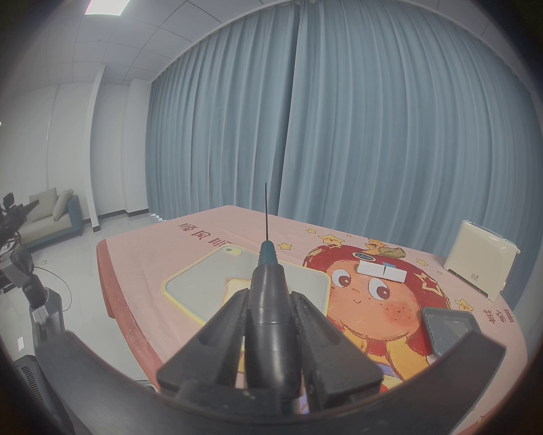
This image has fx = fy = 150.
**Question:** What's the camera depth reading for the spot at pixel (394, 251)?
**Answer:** Roughly 0.38m.

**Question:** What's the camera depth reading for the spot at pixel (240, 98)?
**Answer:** Roughly 1.05m.

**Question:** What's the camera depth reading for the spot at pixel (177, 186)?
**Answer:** Roughly 1.80m.

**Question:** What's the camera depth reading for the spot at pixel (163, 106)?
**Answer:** Roughly 1.67m.

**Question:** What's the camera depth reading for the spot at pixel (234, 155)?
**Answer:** Roughly 1.27m.

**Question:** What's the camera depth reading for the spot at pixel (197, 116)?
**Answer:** Roughly 1.36m.

